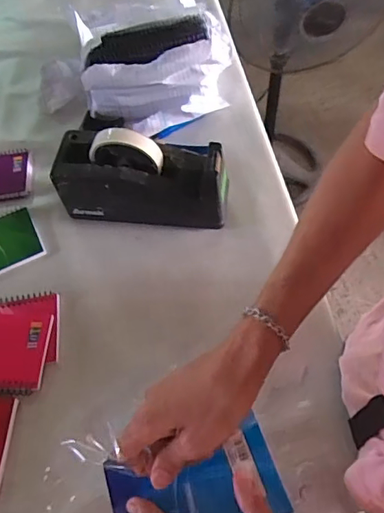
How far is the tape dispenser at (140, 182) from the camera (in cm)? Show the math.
Edge pixels: (50, 171), (227, 187)
Real span ≈ 21.6 cm
Apparent span = sqrt((227 - 50)^2 + (187 - 171)^2) = 178 px
Focal length ≈ 470 px
Distance = focal length * real span / apparent span = 470 * 21.6 / 178 = 57.0 cm
